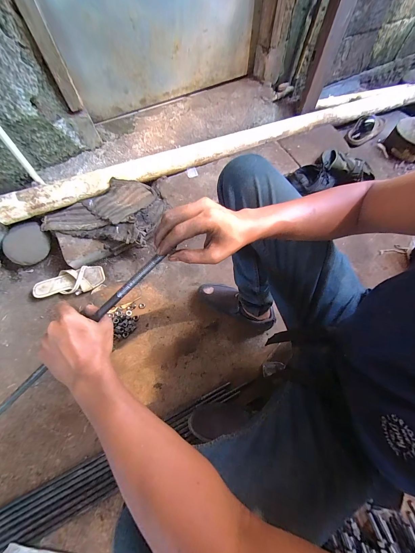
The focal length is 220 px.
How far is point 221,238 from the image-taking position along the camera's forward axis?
0.283 m

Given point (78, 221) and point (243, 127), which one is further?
point (243, 127)

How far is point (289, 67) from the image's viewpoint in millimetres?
1039

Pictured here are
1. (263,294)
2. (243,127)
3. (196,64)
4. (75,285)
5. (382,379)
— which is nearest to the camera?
(382,379)

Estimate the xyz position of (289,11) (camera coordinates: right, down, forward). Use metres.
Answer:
(0.316, -1.015, 0.858)

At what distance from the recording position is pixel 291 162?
97.2cm

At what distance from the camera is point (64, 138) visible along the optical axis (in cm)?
82.1

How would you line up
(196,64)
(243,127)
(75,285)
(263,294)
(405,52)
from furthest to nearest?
1. (405,52)
2. (243,127)
3. (196,64)
4. (75,285)
5. (263,294)

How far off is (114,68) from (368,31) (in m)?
1.285

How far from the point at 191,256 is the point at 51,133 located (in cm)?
86.8

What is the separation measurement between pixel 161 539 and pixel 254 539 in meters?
0.077

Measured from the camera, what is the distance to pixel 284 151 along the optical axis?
0.994 metres

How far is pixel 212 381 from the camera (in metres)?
0.689

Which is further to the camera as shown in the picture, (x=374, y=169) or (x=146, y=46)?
(x=374, y=169)

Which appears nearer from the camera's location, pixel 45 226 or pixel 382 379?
pixel 382 379

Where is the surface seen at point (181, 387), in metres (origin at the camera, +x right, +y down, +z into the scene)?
(-0.079, 0.339, 0.683)

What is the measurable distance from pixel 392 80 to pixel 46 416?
8.256ft

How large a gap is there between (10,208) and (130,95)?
0.627 m

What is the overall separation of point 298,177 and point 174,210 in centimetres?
84.7

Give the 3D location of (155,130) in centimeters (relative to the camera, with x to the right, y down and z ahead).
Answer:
(-22.3, -62.2, 95.5)

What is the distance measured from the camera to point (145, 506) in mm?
204

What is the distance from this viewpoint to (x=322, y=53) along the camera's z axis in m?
1.076
